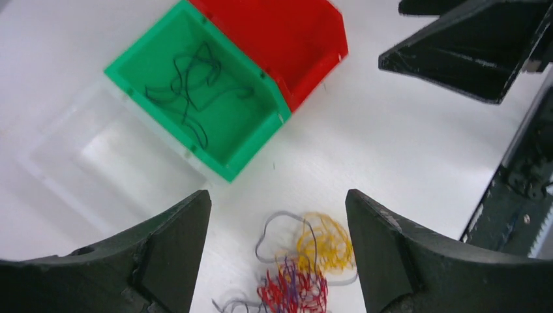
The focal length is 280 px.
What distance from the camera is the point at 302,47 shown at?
0.41m

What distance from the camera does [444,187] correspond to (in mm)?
438

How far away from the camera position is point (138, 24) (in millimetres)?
374

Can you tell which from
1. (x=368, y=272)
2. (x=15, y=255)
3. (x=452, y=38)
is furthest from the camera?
(x=15, y=255)

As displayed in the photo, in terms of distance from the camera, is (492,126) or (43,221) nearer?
(43,221)

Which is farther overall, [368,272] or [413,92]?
[413,92]

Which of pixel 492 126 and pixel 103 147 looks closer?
pixel 103 147

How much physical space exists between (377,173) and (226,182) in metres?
0.22

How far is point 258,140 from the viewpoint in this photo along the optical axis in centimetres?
35.1

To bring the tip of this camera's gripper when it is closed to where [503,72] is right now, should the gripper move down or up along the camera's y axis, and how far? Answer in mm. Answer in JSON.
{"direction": "up", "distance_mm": 68}

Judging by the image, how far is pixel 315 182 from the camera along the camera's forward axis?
403 mm

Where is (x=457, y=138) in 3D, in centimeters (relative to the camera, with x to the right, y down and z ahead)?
(28.1, -3.0, 44.5)

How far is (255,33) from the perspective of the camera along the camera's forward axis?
15.60 inches

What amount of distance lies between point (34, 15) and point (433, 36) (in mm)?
458

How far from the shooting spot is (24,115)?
1.138 ft

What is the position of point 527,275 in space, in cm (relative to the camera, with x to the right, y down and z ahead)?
(3.8, 1.8, 4.3)

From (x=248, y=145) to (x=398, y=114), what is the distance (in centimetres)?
24.1

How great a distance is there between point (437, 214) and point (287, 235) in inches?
9.40

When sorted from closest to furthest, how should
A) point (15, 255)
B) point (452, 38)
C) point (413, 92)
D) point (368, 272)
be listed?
1. point (368, 272)
2. point (452, 38)
3. point (15, 255)
4. point (413, 92)

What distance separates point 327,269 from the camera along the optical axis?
0.40 metres

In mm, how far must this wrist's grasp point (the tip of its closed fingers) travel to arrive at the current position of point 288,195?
250

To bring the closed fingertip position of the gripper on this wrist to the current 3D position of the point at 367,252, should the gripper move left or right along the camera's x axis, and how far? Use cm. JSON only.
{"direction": "right", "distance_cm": 3.6}

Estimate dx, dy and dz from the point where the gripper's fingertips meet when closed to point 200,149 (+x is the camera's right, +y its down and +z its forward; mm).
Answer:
(-85, -27, 155)

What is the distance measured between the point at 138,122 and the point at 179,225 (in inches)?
12.36

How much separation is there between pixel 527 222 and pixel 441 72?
1.426ft

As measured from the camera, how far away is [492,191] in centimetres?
44.9

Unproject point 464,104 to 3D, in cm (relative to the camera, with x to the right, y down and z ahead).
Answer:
(29.6, -8.6, 45.1)
